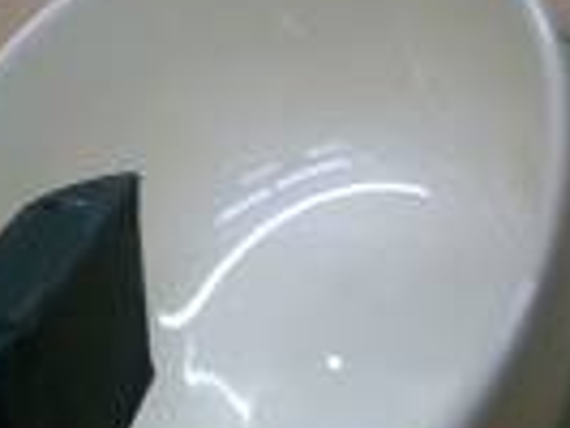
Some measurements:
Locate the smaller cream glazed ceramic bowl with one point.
(255, 288)
